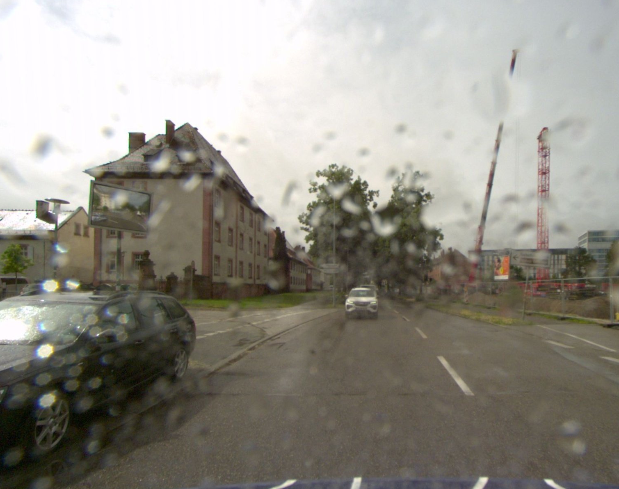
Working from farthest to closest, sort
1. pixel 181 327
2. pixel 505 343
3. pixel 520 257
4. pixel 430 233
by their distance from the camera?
pixel 430 233
pixel 520 257
pixel 505 343
pixel 181 327

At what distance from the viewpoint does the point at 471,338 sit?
11.2 meters

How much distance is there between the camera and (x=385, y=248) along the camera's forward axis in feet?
197

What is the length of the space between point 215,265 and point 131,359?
109ft

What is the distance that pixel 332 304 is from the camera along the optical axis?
103ft

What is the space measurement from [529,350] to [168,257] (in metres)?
33.4

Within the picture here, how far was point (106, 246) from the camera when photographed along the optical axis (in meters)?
37.6

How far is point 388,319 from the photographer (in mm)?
17609

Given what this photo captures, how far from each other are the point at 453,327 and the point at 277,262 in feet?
195

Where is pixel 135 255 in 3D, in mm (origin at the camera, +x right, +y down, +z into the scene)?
(-15903, 1225, 37315)

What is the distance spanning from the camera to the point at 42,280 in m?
38.2

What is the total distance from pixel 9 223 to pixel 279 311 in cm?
3209

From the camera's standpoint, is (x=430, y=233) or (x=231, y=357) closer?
(x=231, y=357)

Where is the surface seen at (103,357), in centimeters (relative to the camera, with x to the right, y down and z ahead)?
(-225, 126, 434)

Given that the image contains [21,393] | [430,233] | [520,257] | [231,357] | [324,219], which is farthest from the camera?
[430,233]

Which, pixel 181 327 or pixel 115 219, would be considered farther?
pixel 115 219

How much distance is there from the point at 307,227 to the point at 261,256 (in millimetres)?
20712

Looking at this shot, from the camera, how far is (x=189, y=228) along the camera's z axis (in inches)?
1444

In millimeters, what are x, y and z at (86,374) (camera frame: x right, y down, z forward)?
(-2322, 1383, 4140)

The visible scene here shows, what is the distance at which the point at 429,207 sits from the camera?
1878 inches

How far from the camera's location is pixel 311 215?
33.9 metres

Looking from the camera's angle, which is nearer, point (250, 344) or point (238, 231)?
point (250, 344)

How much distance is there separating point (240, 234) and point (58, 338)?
40.0 metres
